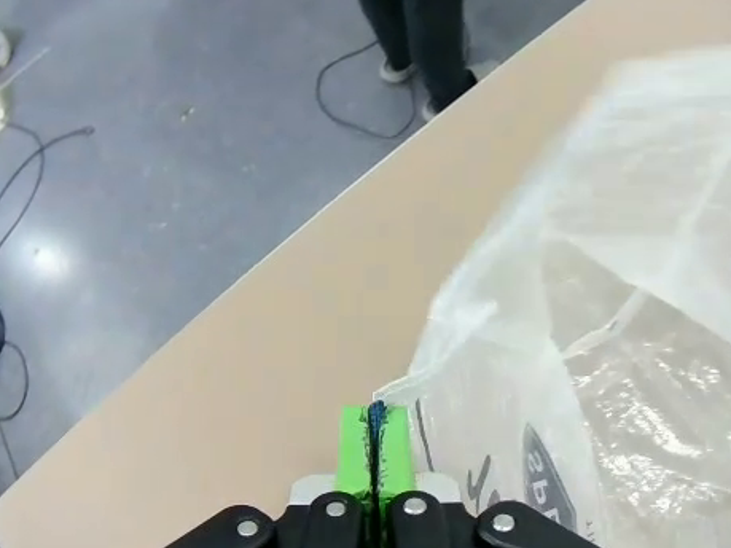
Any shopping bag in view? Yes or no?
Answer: yes
